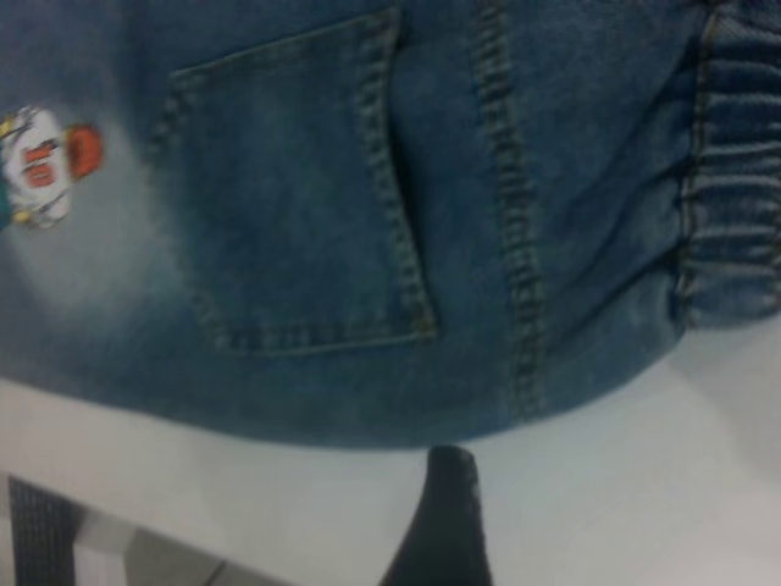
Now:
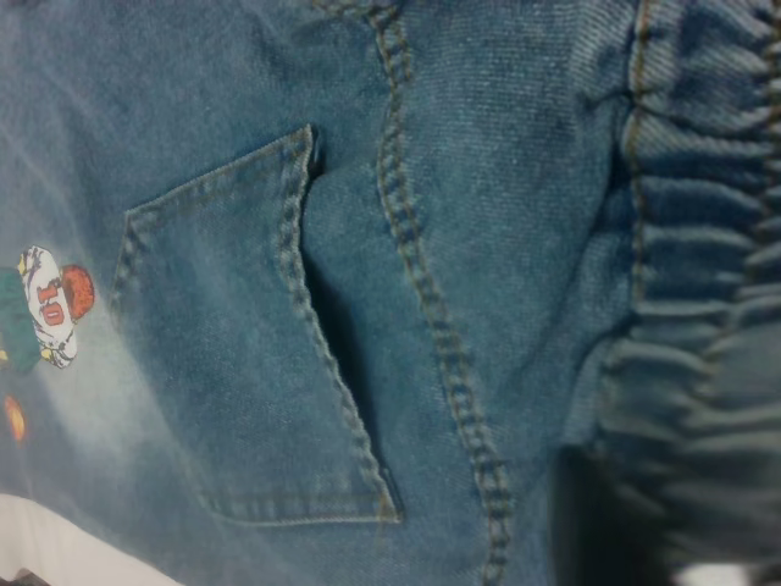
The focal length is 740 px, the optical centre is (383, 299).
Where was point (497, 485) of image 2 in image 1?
[532, 296]
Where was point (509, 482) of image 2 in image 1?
[543, 293]
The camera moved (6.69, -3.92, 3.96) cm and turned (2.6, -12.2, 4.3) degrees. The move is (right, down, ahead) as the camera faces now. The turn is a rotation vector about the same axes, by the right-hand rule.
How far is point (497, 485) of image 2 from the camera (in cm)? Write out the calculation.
In image 1: (532, 296)
Lens distortion: small
Without the rotation = (532, 296) rotated by (-2.6, 12.2, -4.3) degrees = (707, 312)
Parallax in x = 707 - 497 = 210 px
Pixels from centre = 707 - 383 = 324 px
Depth = (focal length * move right - pixels from centre * move ahead) / parallax = (740 * 6.69 - 324 * 3.96) / 210 = (4950.6 - 1283.04) / 210 = 3667.56 / 210 = 17.5 cm
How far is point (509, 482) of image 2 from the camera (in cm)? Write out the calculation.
In image 1: (543, 293)
Lens distortion: small
Without the rotation = (543, 293) rotated by (-2.6, 12.2, -4.3) degrees = (719, 308)
Parallax in x = 719 - 509 = 210 px
Pixels from centre = 719 - 383 = 336 px
Depth = (focal length * move right - pixels from centre * move ahead) / parallax = (740 * 6.69 - 336 * 3.96) / 210 = (4950.6 - 1330.56) / 210 = 3620.04 / 210 = 17.2 cm
